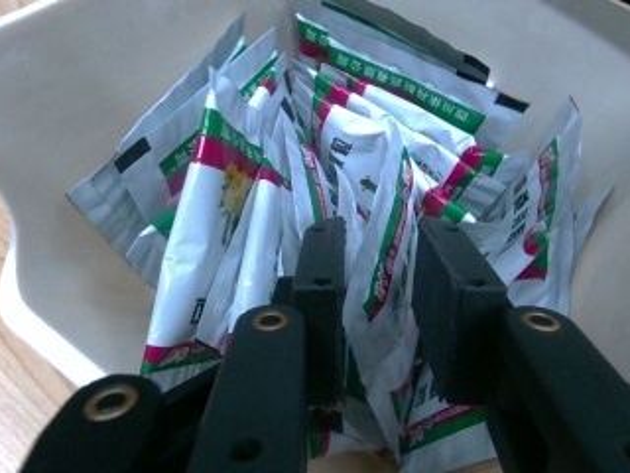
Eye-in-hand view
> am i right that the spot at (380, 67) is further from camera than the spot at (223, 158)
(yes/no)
Yes.
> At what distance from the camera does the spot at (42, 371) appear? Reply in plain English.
Around 15.8 centimetres.
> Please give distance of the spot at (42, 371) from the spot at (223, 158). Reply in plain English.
Somewhere around 11.3 centimetres.
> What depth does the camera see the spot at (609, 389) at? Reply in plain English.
5.2 centimetres from the camera.
